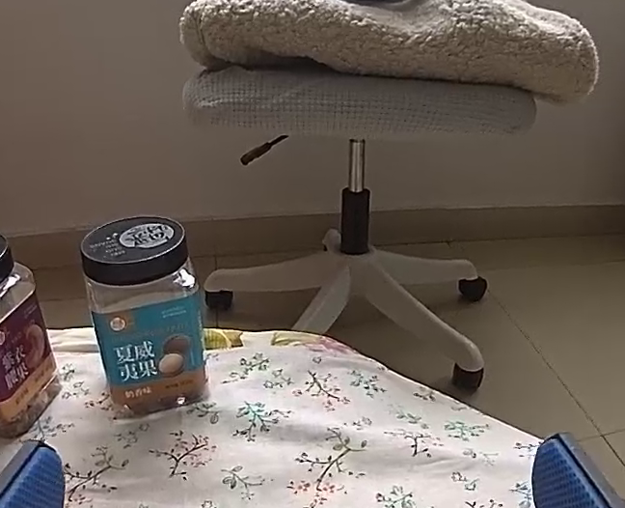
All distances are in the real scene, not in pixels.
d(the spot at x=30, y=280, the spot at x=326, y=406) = 0.293m
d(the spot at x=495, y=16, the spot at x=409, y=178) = 0.780m
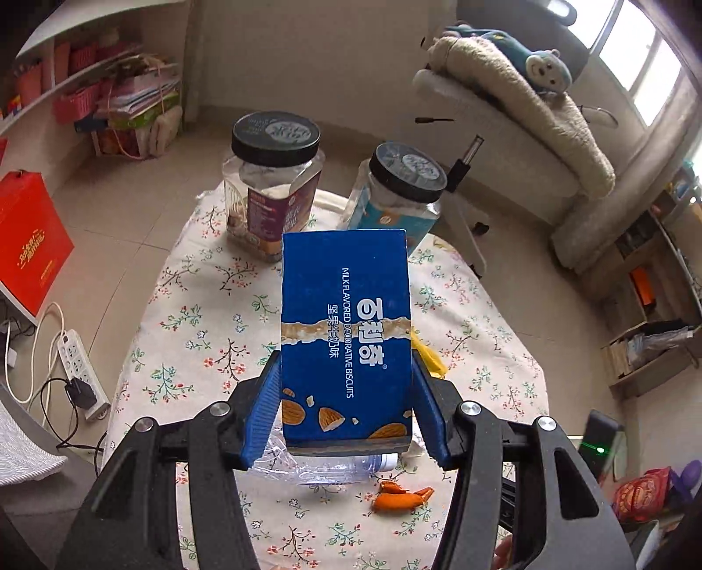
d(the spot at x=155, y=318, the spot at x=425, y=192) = 0.335m
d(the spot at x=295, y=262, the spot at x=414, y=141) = 1.186m
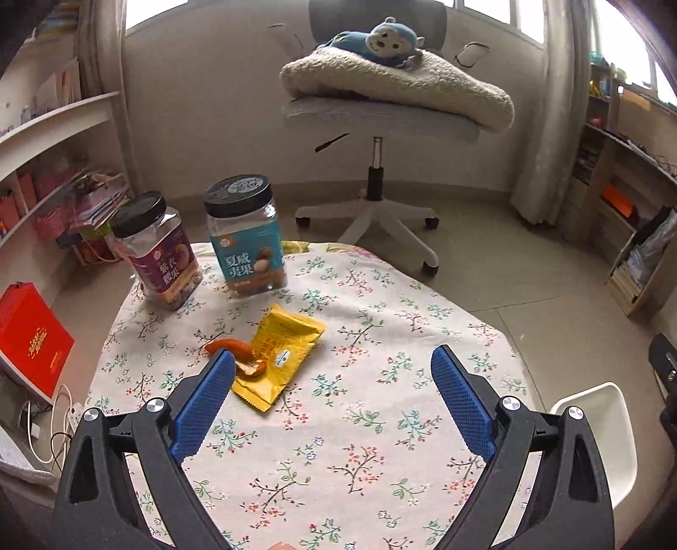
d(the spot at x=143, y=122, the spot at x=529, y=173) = 1.900m
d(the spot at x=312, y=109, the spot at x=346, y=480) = 0.619m
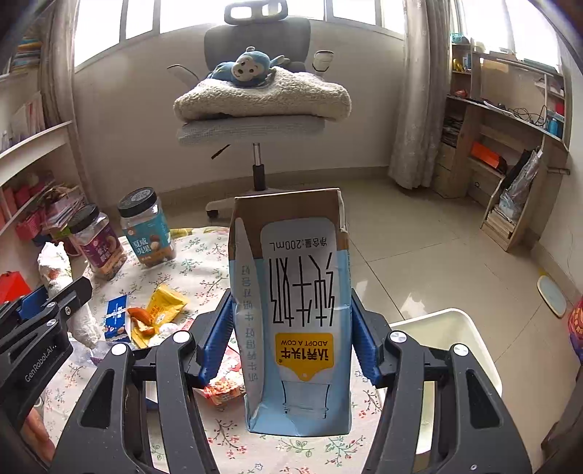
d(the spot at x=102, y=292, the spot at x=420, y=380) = 0.577m
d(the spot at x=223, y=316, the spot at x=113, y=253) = 0.509m
